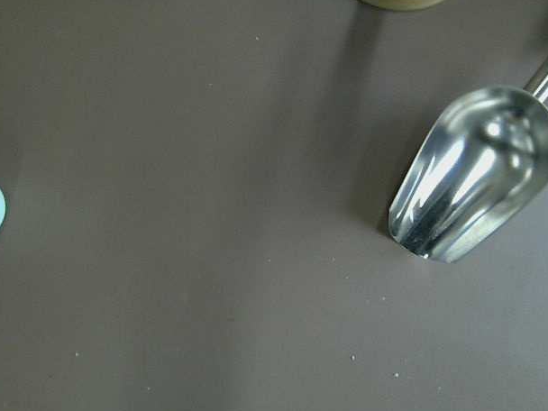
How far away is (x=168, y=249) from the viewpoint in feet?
1.151

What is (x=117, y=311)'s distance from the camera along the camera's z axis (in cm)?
34.8

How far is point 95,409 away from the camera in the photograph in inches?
13.53

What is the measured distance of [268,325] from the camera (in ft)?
1.146

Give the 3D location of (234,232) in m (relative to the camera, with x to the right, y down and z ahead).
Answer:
(-0.033, 0.023, 0.352)

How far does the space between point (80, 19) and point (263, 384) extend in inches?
13.63

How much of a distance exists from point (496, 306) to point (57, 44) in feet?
1.431

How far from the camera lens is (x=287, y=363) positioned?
0.348 meters

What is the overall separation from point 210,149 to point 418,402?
0.907 ft

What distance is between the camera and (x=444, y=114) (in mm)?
323

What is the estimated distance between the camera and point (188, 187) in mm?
353

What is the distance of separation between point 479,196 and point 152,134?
0.274 m

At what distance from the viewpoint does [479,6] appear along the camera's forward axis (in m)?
0.365

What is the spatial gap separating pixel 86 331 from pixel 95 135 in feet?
0.536

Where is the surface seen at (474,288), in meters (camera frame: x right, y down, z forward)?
(0.171, 0.071, 0.353)

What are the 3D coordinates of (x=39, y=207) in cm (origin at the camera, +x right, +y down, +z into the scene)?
(-19.6, 0.2, 35.1)

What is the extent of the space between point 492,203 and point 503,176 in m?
0.024

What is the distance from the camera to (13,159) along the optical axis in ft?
1.155

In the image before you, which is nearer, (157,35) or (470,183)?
(470,183)

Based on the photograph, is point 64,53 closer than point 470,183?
No
